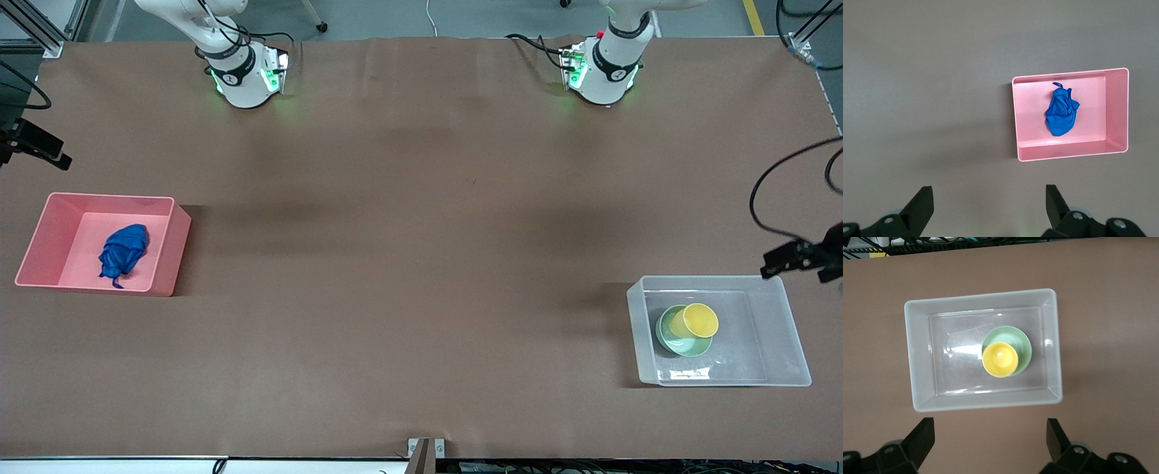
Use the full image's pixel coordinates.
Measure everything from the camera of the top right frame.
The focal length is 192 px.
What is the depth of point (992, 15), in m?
0.583
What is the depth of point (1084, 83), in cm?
61.9
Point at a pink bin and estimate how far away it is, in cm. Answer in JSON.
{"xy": [1118, 113], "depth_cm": 58.1}
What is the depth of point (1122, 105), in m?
0.562
